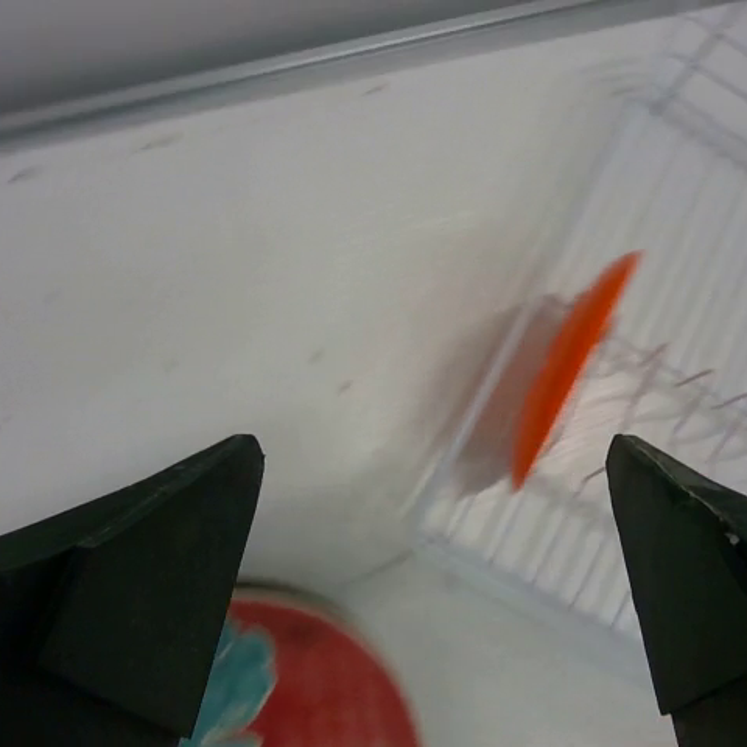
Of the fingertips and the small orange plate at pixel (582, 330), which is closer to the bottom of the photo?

The fingertips.

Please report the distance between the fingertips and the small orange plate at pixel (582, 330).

15.4cm.

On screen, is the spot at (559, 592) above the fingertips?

No.

